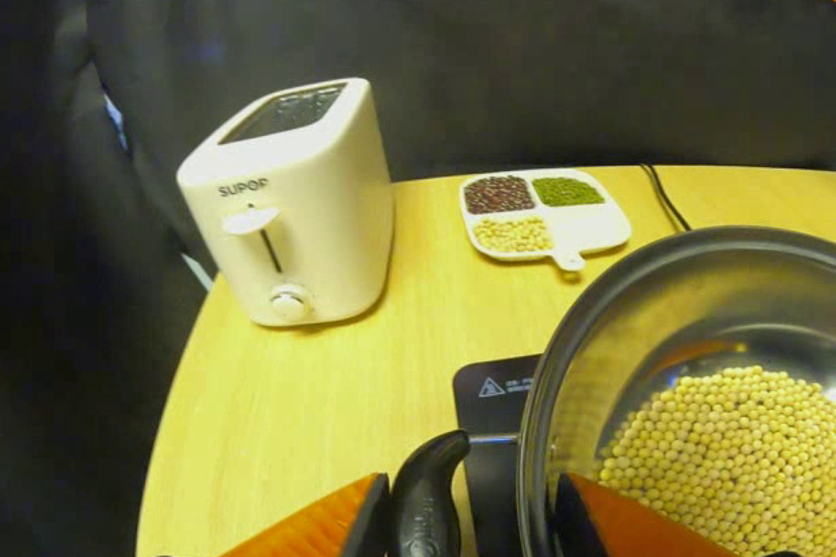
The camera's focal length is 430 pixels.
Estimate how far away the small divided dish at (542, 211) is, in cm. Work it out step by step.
Real span ≈ 16.4 cm
Edges: (463, 220), (626, 220)
Span in pixels = 626 - 463 = 163 px
Depth = focal length × real span / span in pixels = 430 × 16.4 / 163 = 43.3 cm
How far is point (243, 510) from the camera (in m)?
0.224
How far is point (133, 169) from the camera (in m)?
0.394
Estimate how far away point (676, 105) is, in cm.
44.7
